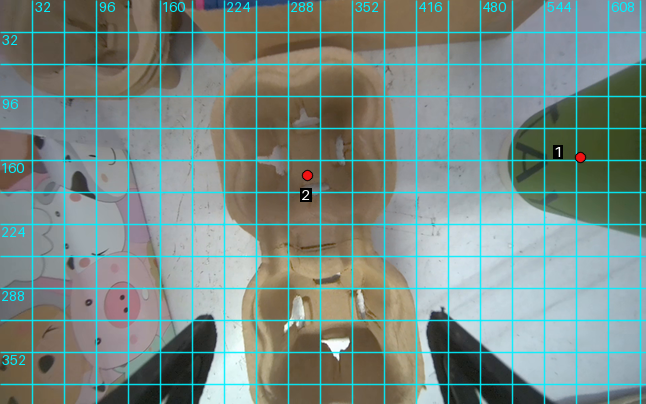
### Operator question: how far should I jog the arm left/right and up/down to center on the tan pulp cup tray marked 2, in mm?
left by 7 millimetres and up by 21 millimetres

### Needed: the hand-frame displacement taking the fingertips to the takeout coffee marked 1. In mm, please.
right by 117 millimetres, up by 56 millimetres and forward by 34 millimetres

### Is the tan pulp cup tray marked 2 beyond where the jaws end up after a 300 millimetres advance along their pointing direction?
no

